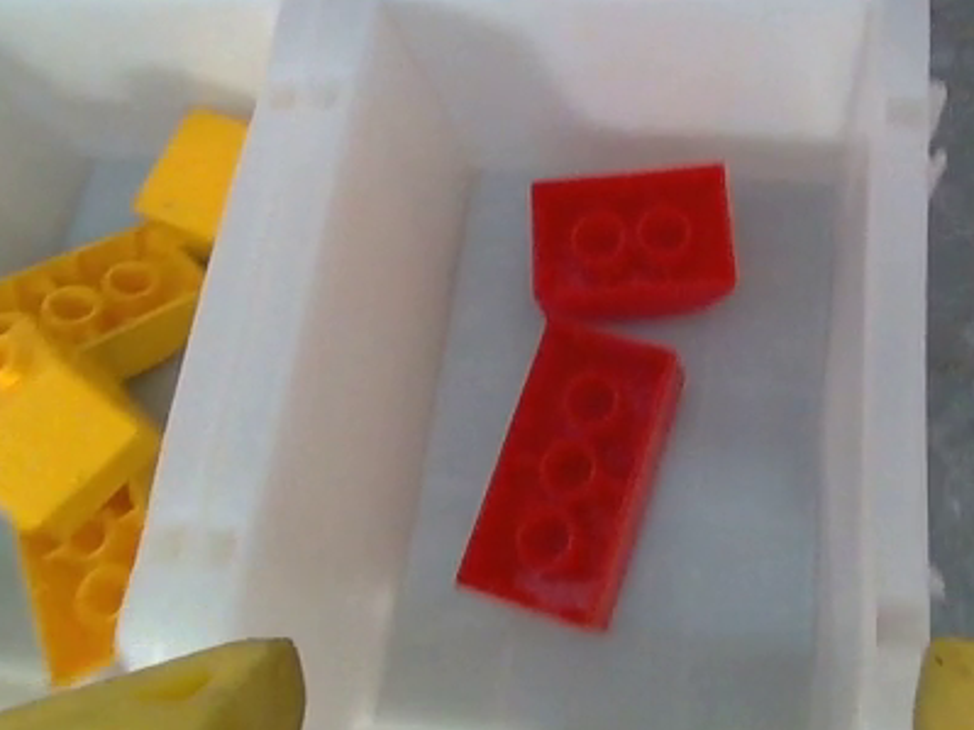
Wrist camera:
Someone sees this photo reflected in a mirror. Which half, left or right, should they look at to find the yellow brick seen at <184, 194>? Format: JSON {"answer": "right"}
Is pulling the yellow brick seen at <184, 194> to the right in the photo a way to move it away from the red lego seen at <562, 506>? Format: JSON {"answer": "no"}
